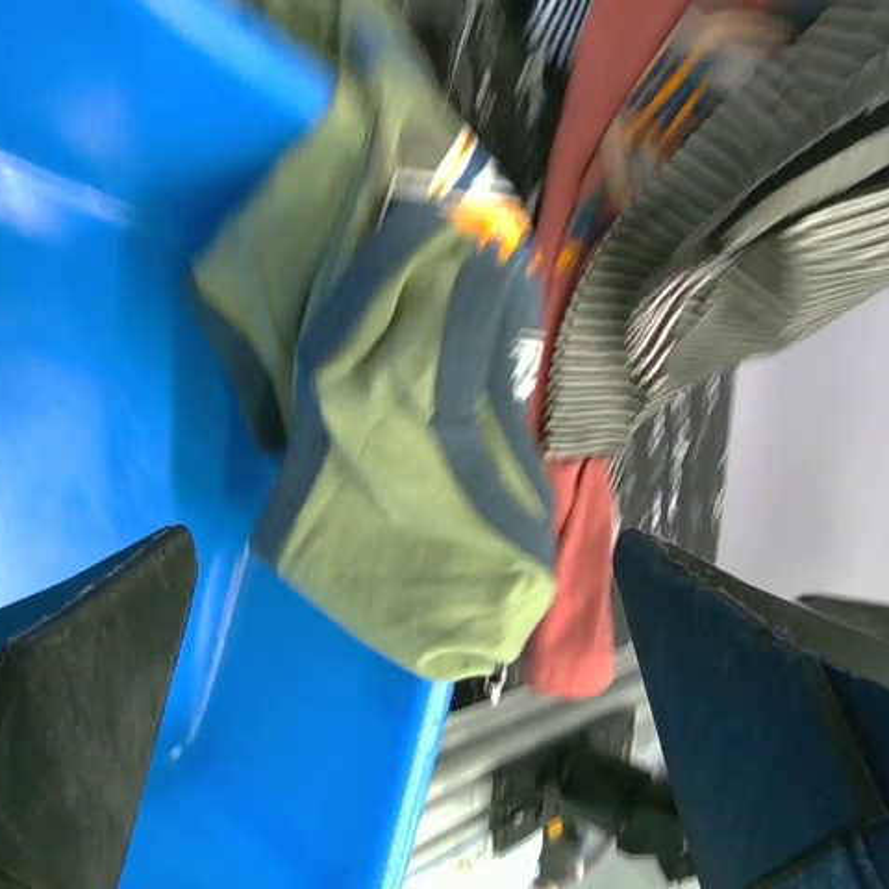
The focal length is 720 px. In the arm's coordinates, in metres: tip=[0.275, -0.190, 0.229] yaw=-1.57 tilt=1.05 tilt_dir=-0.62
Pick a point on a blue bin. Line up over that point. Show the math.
Blue bin: pixel (39, 156)
Spot straight below the gripper: (45, 462)
Error right in the image ≈ -0.004 m
Error up in the image ≈ 0.120 m
Image right, in the arm's axes = (cos(yaw), sin(yaw)) = (cos(-1.57), sin(-1.57)) = (0.001, -1.000)
Image up, in the arm's axes = (-sin(yaw), cos(yaw)) = (1.000, 0.001)
Move = error right · image right + error up · image up = -0.004 · (0.001, -1.000) + 0.120 · (1.000, 0.001) = (0.120, 0.004) m
Goal = tip + move = (0.275, -0.190) + (0.120, 0.004) = (0.395, -0.186) m
Length of the move = √(0.120² + 0.004²) = 0.120 m
Lined up to begin with (within 0.02 m)? 0.120 ≥ 0.02, so no
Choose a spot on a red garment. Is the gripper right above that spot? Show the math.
Red garment: pixel (571, 652)
Spot straight below the gripper: (45, 462)
Error right in the image ≈ 0.321 m
Error up in the image ≈ -0.148 m
Image right, in the arm's axes = (cos(yaw), sin(yaw)) = (cos(-1.57), sin(-1.57)) = (0.001, -1.000)
Image up, in the arm's axes = (-sin(yaw), cos(yaw)) = (1.000, 0.001)
Move = error right · image right + error up · image up = 0.321 · (0.001, -1.000) + (-0.148) · (1.000, 0.001) = (-0.148, -0.321) m
Goal = tip + move = (0.275, -0.190) + (-0.148, -0.321) = (0.127, -0.511) m
Length of the move = √((-0.148)² + (-0.321)²) = 0.353 m
Lined up (within 0.02 m)? 0.353 ≥ 0.02, so no
